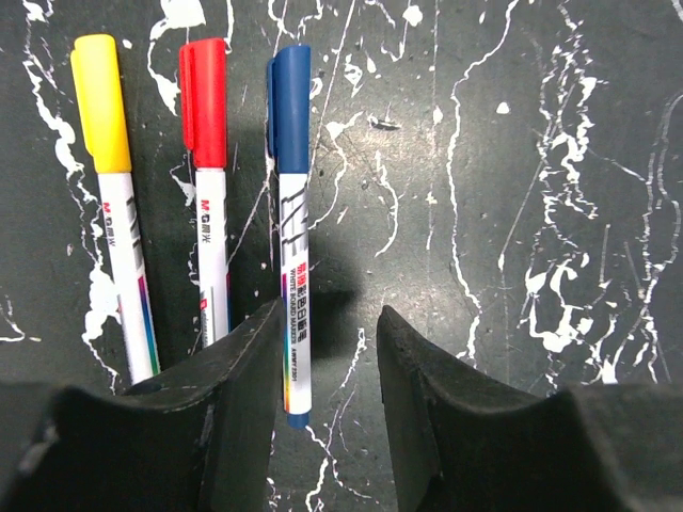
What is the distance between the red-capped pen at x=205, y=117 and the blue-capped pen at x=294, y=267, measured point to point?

Around 5.8 centimetres

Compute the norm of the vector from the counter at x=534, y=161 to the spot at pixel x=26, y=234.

Around 19.2 centimetres

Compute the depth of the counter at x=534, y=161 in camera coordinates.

Around 16.7 centimetres

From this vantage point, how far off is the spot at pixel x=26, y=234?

Around 14.5 centimetres

